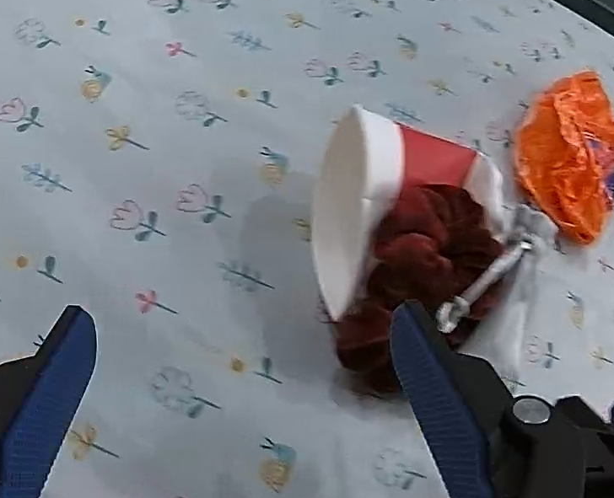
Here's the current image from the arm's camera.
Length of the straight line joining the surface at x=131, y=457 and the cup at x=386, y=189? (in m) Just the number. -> 0.144
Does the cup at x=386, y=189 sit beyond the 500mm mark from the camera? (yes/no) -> No
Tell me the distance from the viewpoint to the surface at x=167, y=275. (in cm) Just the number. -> 21.3
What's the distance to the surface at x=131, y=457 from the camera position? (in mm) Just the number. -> 181
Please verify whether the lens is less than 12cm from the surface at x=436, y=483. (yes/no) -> No
